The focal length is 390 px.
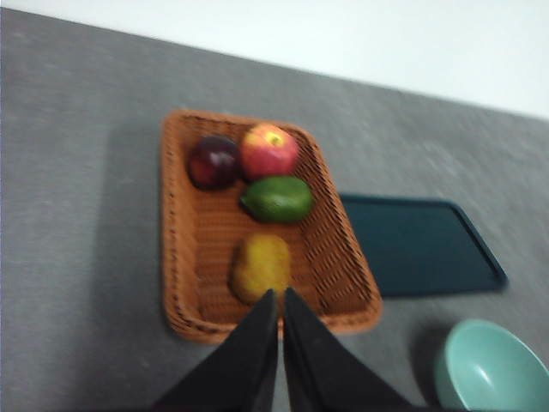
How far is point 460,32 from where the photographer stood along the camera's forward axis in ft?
2.651

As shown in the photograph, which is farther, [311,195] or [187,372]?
[311,195]

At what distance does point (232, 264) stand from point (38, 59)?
41.3cm

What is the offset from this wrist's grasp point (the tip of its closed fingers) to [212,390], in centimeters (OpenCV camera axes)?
(-1.4, 0.4, -5.2)

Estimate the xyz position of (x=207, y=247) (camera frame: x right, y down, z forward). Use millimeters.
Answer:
(-77, 43, 405)

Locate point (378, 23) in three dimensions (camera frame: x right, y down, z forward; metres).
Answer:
(0.188, -0.353, 0.755)

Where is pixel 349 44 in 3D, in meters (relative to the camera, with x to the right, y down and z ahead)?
(0.136, -0.321, 0.774)

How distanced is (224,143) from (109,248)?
0.160 m

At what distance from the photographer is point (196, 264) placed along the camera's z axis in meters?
0.386

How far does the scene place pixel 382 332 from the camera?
41.9cm

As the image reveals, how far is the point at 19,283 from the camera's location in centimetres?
33.3

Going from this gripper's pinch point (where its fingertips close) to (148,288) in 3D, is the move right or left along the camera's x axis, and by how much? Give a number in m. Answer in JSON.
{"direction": "left", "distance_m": 0.125}

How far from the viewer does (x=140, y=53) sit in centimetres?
63.5

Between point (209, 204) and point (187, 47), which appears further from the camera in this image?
point (187, 47)

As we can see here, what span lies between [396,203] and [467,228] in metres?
0.117

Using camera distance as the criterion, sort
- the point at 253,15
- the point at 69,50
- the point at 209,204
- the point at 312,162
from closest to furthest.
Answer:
the point at 209,204 → the point at 312,162 → the point at 69,50 → the point at 253,15

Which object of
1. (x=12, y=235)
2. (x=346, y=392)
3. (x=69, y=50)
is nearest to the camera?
(x=346, y=392)

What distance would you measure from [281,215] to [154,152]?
18.8 centimetres

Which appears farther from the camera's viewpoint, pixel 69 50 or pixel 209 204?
pixel 69 50

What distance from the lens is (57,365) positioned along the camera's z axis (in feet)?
0.986

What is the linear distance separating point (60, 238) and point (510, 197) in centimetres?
70.8

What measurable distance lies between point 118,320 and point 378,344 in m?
0.256

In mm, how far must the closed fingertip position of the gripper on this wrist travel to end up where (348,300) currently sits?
273

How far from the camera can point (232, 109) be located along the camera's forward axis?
24.13 inches

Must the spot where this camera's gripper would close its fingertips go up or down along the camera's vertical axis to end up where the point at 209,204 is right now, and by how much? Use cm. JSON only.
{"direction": "up", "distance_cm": 3.2}

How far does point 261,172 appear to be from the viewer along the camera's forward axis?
1.479ft

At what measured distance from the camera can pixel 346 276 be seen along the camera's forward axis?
395 mm
